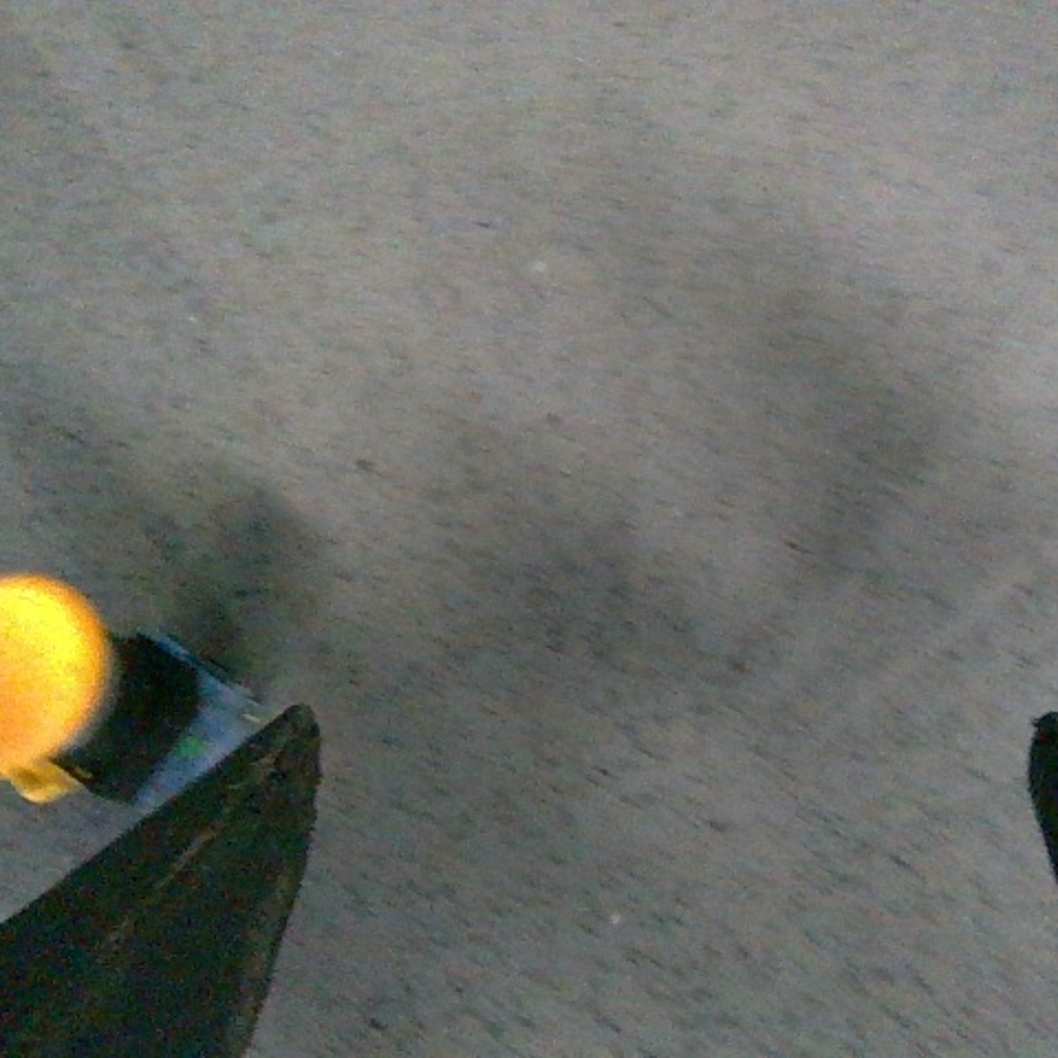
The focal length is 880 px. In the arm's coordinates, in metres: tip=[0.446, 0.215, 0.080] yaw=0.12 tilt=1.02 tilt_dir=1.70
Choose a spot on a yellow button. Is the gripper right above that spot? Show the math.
Yellow button: pixel (3, 673)
Where the gripper would land: (640, 875)
Gap right in the image: about -0.121 m
Gap up in the image: about 0.026 m
Image right, in the arm's axes = (cos(yaw), sin(yaw)) = (cos(0.12), sin(0.12)) = (0.993, 0.120)
Image up, in the arm's axes = (-sin(yaw), cos(yaw)) = (-0.120, 0.993)
Move = gap right * image right + gap up * image up = -0.121 * (0.993, 0.120) + 0.026 * (-0.120, 0.993) = (-0.123, 0.011) m
Target = tip + move = (0.446, 0.215) + (-0.123, 0.011) = (0.323, 0.226) m
Length of the move = sqrt((-0.123)^2 + 0.011^2) = 0.123 m
Lined up (within 0.02 m)? 0.123 >= 0.02, so no
